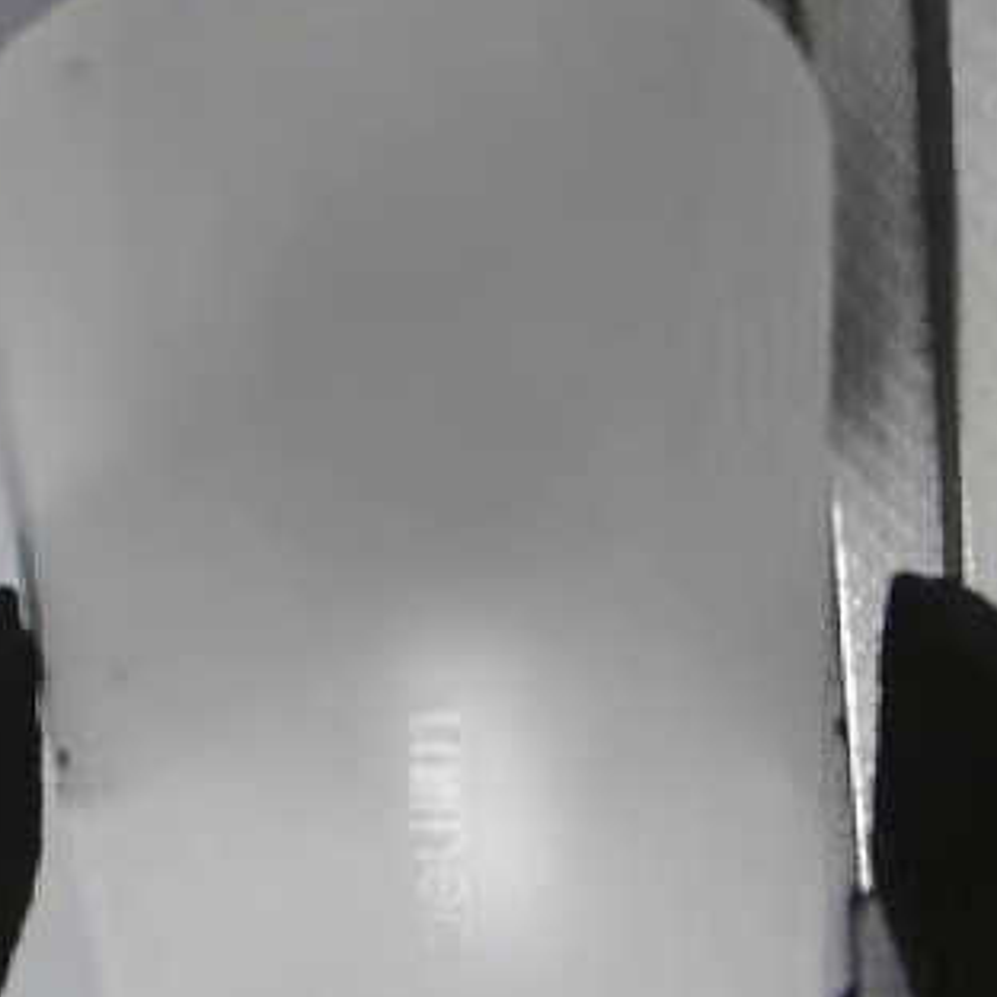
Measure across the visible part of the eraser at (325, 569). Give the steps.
Real size ≈ 6.0 cm
Edges: (30, 572), (826, 566)
Size in the image = √((826 - 30)² + (572 - 566)²) = 796 px
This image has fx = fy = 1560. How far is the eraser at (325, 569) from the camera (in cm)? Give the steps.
Distance from the camera = focal length · real size / size in the image = 1560 · 6.0 / 796 = 11.8 cm
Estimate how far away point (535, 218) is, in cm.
10.9
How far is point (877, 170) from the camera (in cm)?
13.5
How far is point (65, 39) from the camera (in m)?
0.11
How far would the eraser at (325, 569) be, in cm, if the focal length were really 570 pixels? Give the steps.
Distance from the camera = focal length · real size / size in the image = 570 · 6.0 / 796 = 4.3 cm
